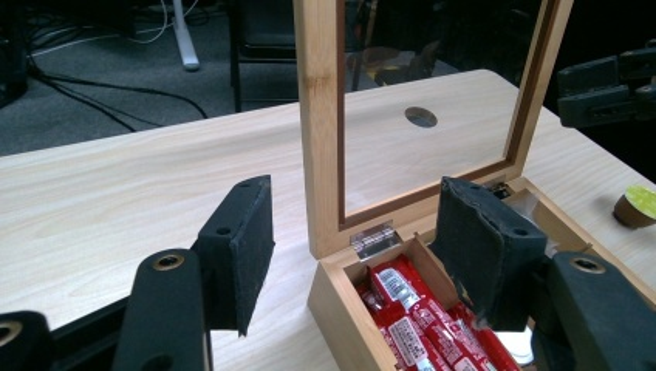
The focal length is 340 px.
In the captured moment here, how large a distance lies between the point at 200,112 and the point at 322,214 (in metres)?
1.316

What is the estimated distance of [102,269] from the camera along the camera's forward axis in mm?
276

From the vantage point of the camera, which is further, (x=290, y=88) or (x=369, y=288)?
(x=290, y=88)

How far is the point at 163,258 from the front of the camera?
6.8 centimetres

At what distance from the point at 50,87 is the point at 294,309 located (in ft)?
5.198

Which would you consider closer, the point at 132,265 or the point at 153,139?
the point at 132,265

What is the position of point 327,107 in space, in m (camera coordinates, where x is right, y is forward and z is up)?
(0.000, 0.185, 0.043)

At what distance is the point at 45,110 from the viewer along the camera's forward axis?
1.242 metres

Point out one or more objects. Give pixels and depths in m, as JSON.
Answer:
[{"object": "red packets", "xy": [432, 328], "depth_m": 0.217}]

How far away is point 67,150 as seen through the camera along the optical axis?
353mm

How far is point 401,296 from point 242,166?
0.748 feet

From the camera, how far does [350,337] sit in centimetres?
21.8

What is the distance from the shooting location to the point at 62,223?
11.70 inches

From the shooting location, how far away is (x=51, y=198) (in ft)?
1.022

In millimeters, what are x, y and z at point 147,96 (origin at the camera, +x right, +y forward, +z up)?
(-753, 1396, 373)

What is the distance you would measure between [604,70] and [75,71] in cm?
178.2

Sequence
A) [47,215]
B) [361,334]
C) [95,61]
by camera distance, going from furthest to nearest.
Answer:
[95,61] → [47,215] → [361,334]

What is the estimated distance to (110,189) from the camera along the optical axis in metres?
0.329
